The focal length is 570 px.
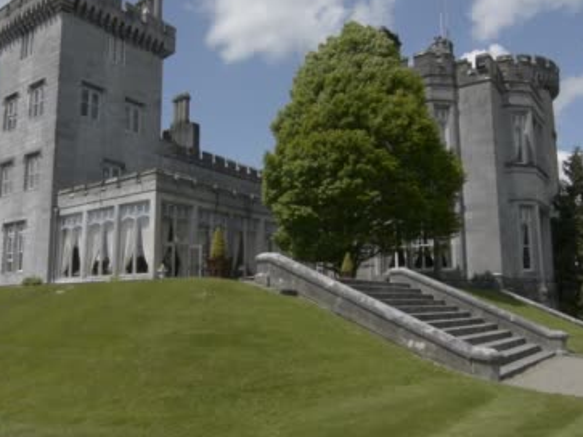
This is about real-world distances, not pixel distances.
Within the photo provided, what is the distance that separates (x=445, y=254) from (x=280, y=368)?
24.5 metres

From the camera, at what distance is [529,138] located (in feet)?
116

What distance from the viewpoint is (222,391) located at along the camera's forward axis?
32.6 feet

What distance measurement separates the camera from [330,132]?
81.3 ft

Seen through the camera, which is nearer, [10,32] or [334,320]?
[334,320]

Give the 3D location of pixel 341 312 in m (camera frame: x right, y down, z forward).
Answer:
(1.32, 2.50, 15.15)

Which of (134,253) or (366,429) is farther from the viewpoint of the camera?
(134,253)

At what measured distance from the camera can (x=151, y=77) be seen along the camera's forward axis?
1459 inches

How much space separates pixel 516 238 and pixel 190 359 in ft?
87.7

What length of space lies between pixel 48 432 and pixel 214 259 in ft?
37.3

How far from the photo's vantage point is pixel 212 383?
1022 cm

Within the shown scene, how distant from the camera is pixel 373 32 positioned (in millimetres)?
27797

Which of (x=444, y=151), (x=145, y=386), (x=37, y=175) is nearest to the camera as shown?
(x=145, y=386)

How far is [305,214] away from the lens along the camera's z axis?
24663 mm

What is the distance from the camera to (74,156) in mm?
31857

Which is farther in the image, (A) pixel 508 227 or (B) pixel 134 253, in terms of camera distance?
(A) pixel 508 227

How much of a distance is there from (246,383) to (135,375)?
2.19 m

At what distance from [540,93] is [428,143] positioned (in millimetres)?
19635

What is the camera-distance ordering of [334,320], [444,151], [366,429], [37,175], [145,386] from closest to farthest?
[366,429] → [145,386] → [334,320] → [444,151] → [37,175]

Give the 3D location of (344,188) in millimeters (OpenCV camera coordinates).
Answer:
(2204, -1243, 23899)

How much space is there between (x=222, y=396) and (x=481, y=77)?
29988mm

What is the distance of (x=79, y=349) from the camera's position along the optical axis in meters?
12.3

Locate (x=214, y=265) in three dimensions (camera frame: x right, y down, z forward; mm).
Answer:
(-2724, 1669, 19854)
